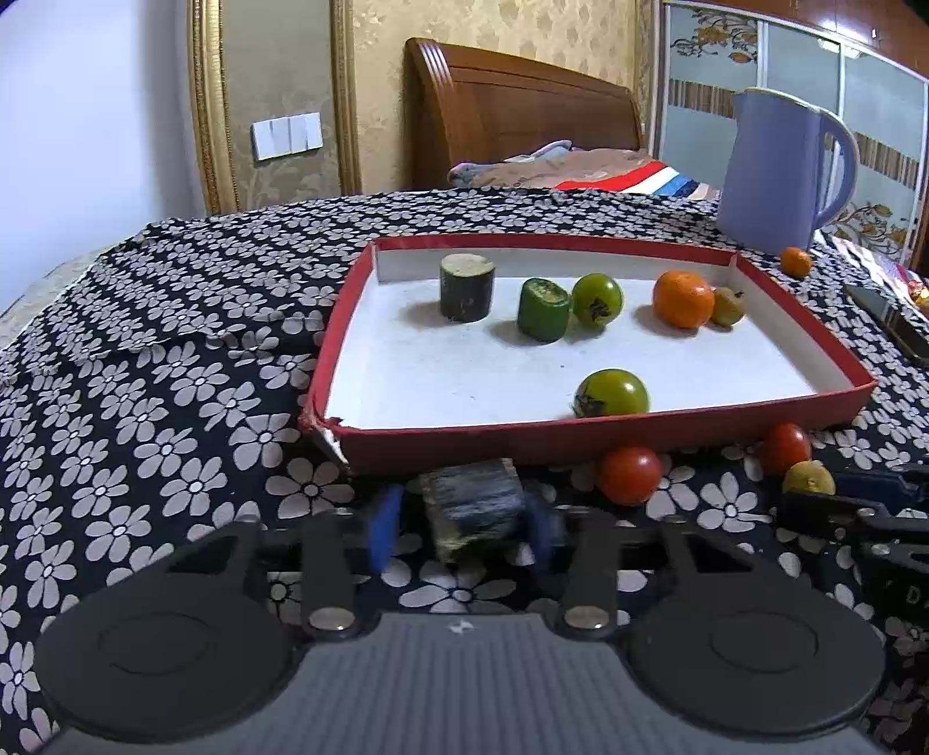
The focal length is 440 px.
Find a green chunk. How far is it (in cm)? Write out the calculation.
Position in the image: (543, 315)
Edge pixels: (519, 305), (569, 316)
Size in the image = √((569 - 519)² + (316 - 305)²) = 51 px
Real size ≈ 3.0 cm
Depth = focal length · real size / size in the image = 440 · 3.0 / 51 = 25.9 cm
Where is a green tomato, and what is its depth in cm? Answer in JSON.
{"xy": [598, 294], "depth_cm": 24.9}
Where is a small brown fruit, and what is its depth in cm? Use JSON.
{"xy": [727, 302], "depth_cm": 26.5}
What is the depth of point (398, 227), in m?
0.444
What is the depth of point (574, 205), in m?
0.524
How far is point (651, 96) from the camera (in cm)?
228.2
